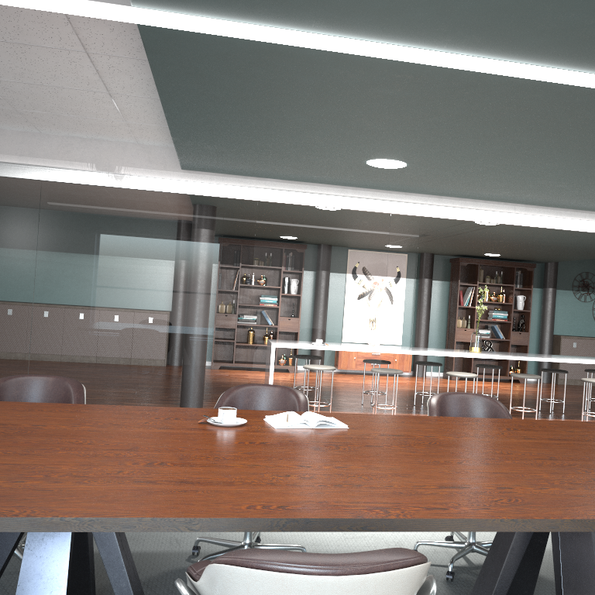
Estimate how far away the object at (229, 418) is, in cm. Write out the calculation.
Edge pixels: (206, 420), (247, 420)
Physical size ≈ 14.8 cm
Apparent size = 247 - 206 = 41 px
Focal length ≈ 690 px
Depth = focal length · physical size / apparent size = 690 · 14.8 / 41 = 249.1 cm
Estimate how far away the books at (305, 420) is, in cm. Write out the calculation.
Edge pixels: (264, 421), (341, 421)
Physical size ≈ 29.1 cm
Apparent size = 341 - 264 = 77 px
Depth = focal length · physical size / apparent size = 690 · 29.1 / 77 = 260.8 cm
